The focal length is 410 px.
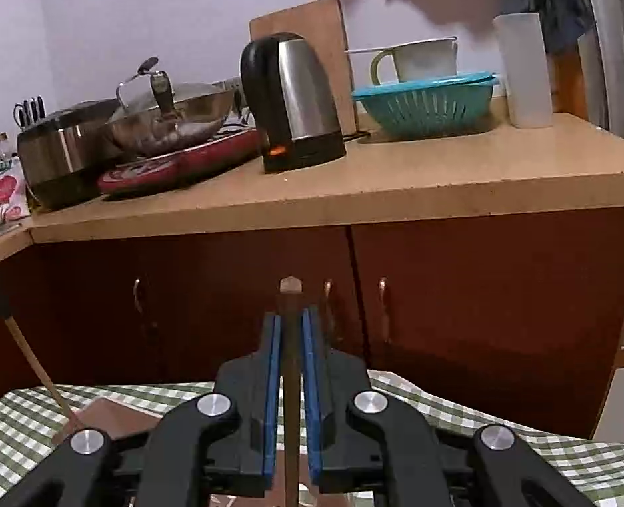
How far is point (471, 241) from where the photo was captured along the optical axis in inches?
17.80

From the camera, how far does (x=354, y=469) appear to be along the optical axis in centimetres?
6.6

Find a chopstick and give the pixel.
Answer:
(291, 439)

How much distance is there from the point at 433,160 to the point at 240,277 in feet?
1.06

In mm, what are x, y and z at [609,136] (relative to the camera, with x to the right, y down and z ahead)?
(466, -169, 494)

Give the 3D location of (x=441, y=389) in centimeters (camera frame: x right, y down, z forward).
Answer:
(19.0, 20.0, 55.6)

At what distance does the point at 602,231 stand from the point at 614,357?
19.5cm

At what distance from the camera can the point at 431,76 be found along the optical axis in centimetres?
72.0

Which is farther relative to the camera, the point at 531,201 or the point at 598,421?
the point at 598,421

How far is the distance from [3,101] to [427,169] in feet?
4.91

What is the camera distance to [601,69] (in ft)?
2.59

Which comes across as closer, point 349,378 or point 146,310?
point 349,378

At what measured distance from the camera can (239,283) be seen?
0.60 meters

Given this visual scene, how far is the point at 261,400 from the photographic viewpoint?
0.08 meters

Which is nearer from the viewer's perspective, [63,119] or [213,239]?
[213,239]

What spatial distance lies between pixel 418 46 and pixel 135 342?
814 millimetres

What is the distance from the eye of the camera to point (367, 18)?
2.884 ft

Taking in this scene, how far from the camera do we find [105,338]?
0.81 meters
